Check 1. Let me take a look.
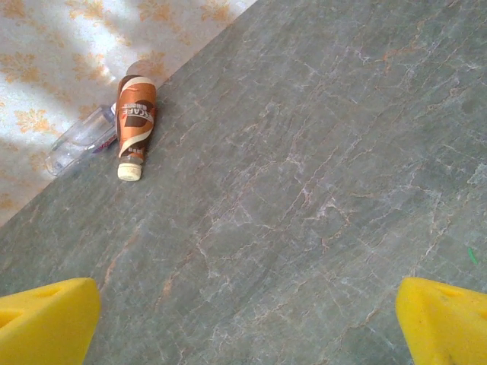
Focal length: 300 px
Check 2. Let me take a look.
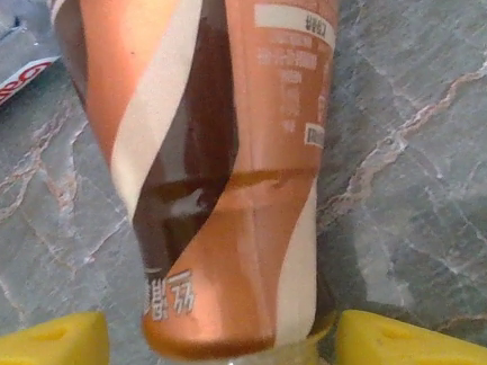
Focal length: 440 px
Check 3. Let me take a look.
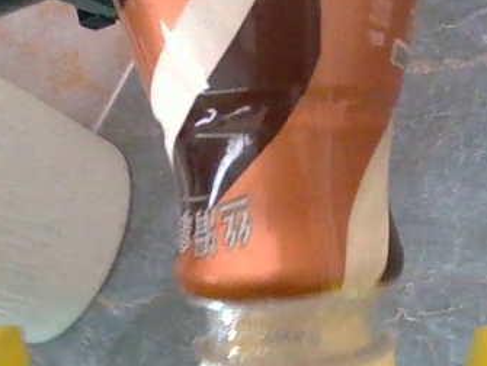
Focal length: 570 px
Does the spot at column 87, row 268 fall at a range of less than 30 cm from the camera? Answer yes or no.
No
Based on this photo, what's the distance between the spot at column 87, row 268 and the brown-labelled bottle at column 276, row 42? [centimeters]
47.7
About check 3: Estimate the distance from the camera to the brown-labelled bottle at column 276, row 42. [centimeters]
7.5
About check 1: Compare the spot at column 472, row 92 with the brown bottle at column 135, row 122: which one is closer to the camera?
spot at column 472, row 92
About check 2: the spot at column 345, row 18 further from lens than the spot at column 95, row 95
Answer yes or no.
Yes
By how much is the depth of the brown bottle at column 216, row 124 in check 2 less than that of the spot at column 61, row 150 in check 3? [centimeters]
43.7
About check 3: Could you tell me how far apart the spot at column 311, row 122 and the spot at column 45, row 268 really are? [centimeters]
46.3
